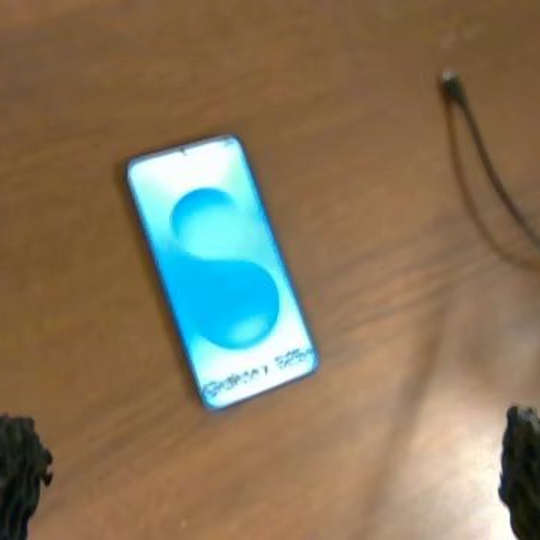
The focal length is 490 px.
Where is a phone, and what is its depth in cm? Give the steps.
Position in the image: (236, 308)
Edges: (178, 148), (264, 390)
Size in pixels = sqrt((264 - 178)**2 + (390 - 148)**2) = 257 px
Real size ~ 15.9 cm
Distance = focal length * real size / size in pixels = 490 * 15.9 / 257 = 30.3 cm
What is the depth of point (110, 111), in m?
0.310
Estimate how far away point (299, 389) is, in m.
0.307
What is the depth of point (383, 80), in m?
0.358
